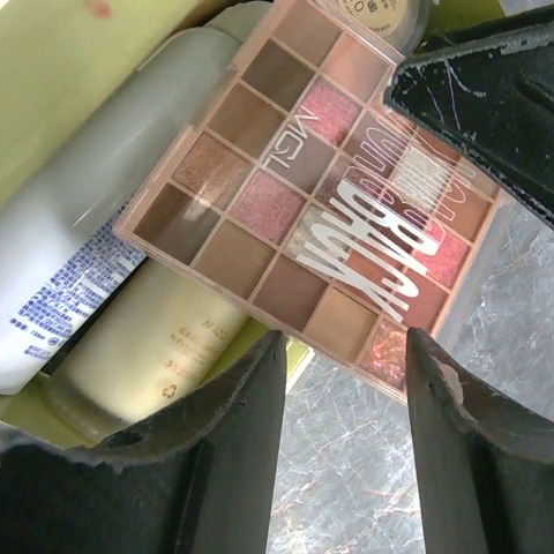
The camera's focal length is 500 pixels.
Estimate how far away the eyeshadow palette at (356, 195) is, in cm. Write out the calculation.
Real size ≈ 10.4 cm
Opposite edges: (207, 108), (471, 262)
Size in pixels = √((471 - 207)² + (262 - 108)²) = 306 px
Depth = focal length × real size / size in pixels = 500 × 10.4 / 306 = 17.0 cm
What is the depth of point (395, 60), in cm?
17.5
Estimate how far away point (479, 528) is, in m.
0.068
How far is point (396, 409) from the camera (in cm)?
29.3
